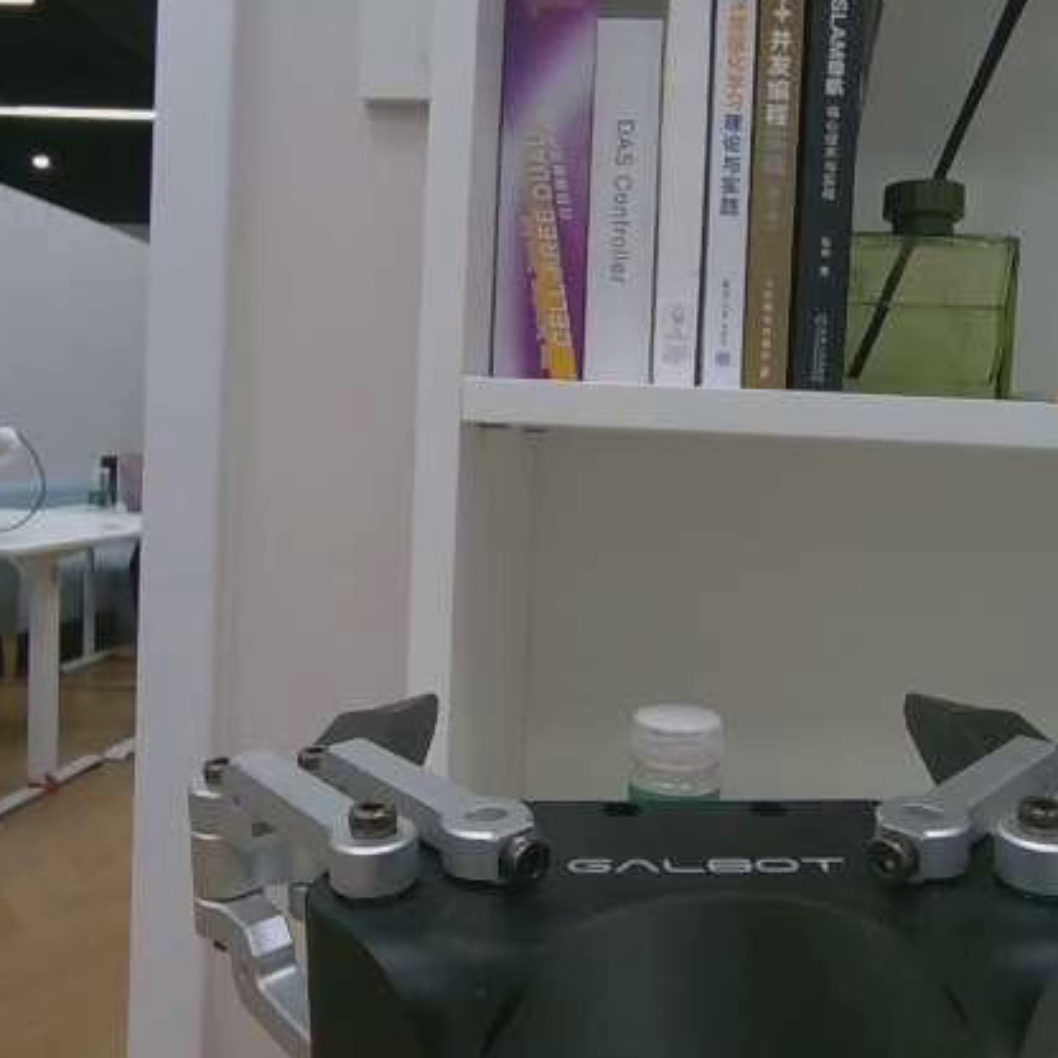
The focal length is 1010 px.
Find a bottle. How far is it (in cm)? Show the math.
Location: (677, 738)
Edges: (632, 752), (723, 752)
Apparent size = 723 - 632 = 91 px
Real size ~ 4.0 cm
Depth = focal length * real size / apparent size = 1010 * 4.0 / 91 = 44.4 cm
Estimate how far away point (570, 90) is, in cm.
45.3
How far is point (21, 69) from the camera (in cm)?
555.5
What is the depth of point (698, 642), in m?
0.641
